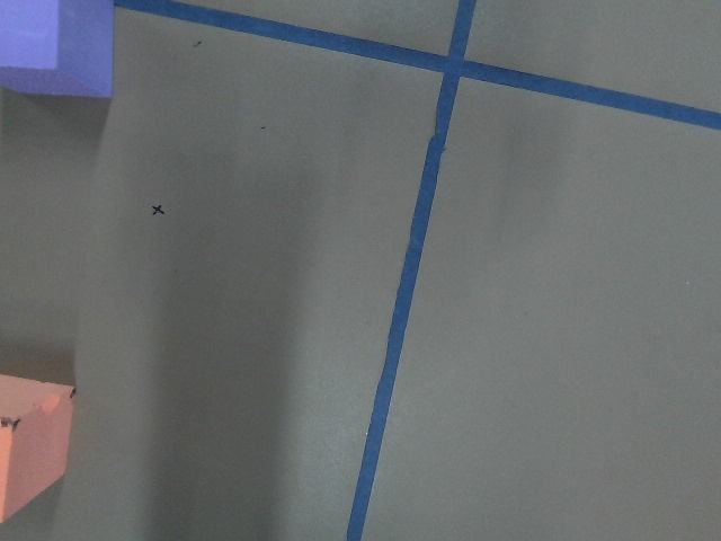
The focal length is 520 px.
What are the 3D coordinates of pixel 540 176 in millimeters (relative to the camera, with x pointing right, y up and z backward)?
(113, 59, -331)

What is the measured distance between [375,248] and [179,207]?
12.8cm

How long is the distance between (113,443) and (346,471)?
0.15 metres

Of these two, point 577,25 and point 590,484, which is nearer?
point 577,25

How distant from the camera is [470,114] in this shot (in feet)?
1.08

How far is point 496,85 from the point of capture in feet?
1.07

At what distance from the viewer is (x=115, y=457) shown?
0.34 meters

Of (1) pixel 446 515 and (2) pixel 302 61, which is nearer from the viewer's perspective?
(2) pixel 302 61

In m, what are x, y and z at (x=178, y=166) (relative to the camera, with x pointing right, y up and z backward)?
(-0.116, 0.065, -0.330)

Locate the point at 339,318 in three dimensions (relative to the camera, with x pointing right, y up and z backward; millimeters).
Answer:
(-14, -32, -338)

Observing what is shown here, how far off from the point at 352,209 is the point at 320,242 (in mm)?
30

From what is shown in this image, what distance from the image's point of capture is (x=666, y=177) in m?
0.33

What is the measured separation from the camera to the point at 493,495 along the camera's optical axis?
347mm

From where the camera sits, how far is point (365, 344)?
33.9cm

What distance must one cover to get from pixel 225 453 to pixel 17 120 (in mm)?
252

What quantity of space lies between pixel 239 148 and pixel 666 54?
275 millimetres

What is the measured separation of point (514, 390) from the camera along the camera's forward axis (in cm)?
34.2

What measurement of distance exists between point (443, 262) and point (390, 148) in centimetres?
8.0

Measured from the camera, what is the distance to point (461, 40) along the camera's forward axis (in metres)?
0.32

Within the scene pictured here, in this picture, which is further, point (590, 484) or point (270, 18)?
point (590, 484)

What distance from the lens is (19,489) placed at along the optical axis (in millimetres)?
295
